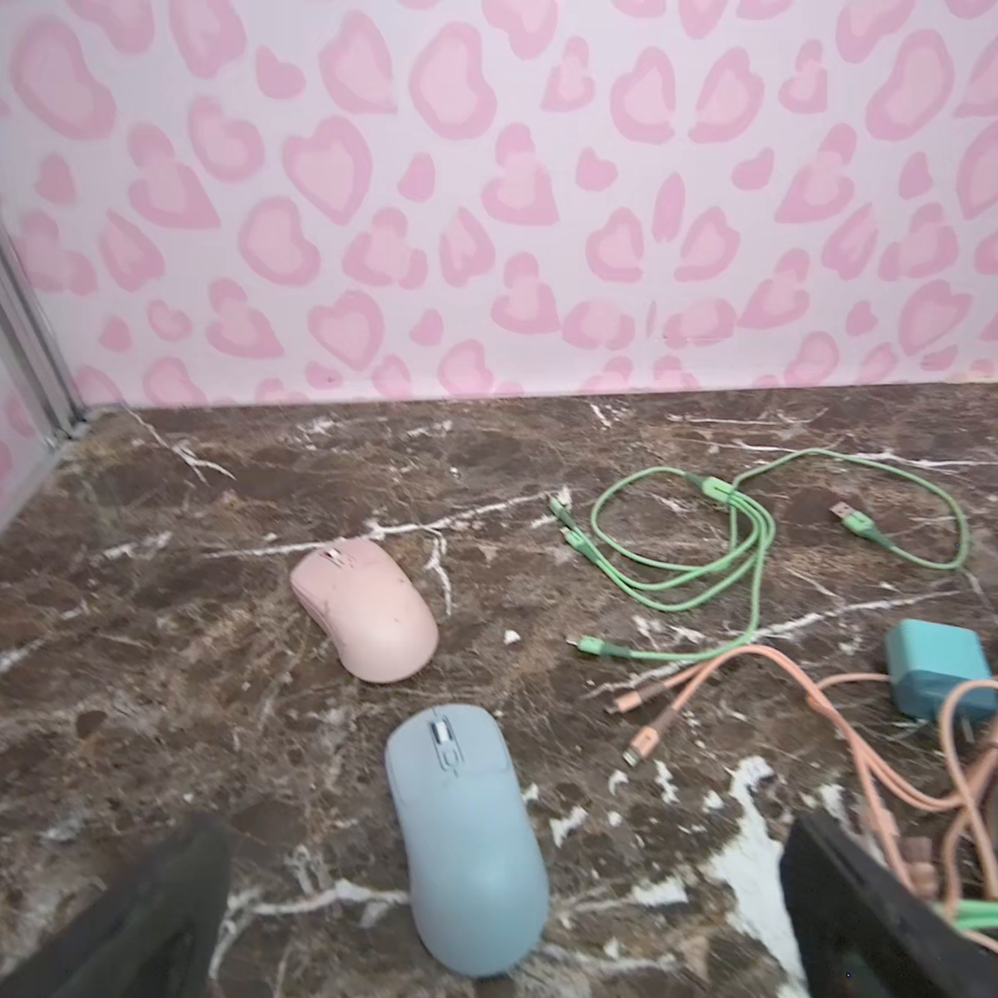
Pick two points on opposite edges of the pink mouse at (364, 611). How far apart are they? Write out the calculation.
True size ≈ 5.5 cm
Endpoints: (328, 637), (409, 580)
Size in pixels = √((409 − 328)² + (637 − 580)²) = 99 px
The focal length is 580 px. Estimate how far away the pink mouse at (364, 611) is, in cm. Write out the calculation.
Distance = focal length × true size ÷ size in pixels = 580 × 5.5 ÷ 99 = 32.2 cm
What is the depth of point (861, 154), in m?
0.522
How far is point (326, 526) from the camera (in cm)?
43.9
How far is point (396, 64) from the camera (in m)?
0.455
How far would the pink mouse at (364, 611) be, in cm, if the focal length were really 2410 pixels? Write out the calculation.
Distance = focal length × true size ÷ size in pixels = 2410 × 5.5 ÷ 99 = 133.9 cm
